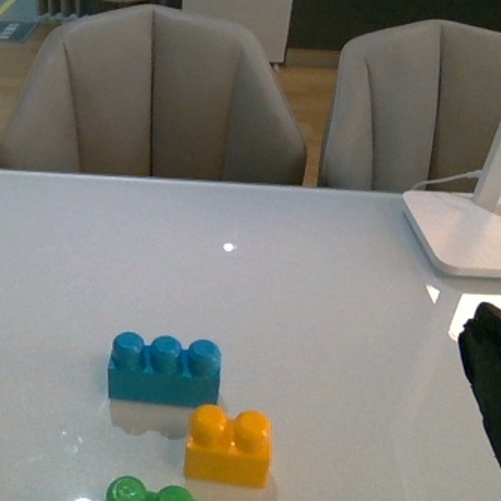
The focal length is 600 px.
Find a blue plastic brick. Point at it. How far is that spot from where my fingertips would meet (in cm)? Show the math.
Where the fingertips would meet: at (215, 315), depth ≈ 10.2 cm
Blue plastic brick: at (159, 373), depth ≈ 49.6 cm
Ahead = object depth - fingertip depth = 49.6 - 10.2 = 39.4 cm
Right of the fingertips ≈ -1.2 cm
Down from the fingertips ≈ 13.1 cm
Distance = √(ahead² + right² + down²) = √(39.4² + (-1.2)² + 13.1²) = 41.5 cm
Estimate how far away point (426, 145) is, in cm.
97.4
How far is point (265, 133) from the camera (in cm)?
91.3
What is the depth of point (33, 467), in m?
0.471
